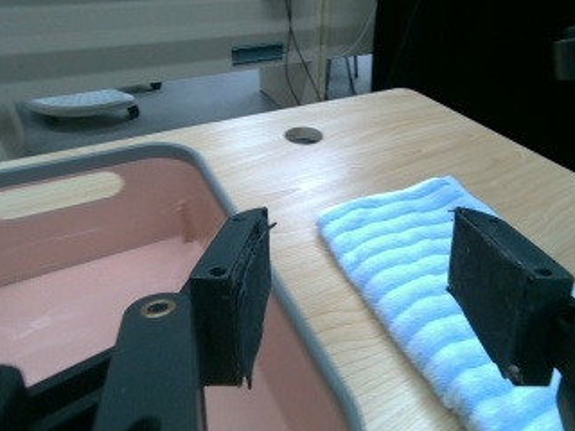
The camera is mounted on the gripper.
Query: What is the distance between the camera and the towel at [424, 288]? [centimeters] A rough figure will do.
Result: about 27 cm
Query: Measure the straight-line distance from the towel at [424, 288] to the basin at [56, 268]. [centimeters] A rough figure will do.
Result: about 28 cm
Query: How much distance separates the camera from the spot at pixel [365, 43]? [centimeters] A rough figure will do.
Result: about 163 cm
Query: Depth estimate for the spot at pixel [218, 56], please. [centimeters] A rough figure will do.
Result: about 144 cm
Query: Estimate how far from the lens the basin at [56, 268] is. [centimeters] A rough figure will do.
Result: about 31 cm
